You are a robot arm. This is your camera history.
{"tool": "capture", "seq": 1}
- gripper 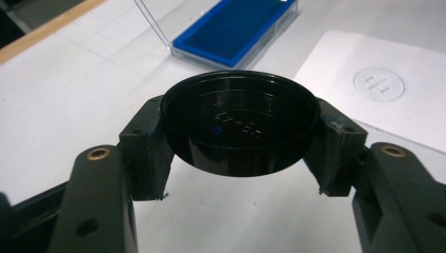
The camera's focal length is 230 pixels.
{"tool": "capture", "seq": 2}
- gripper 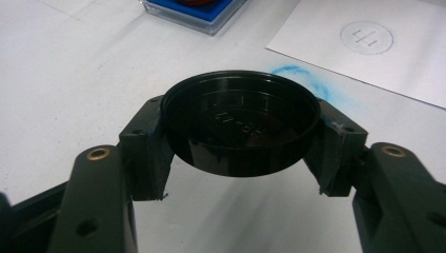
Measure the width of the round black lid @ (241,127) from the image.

58 mm

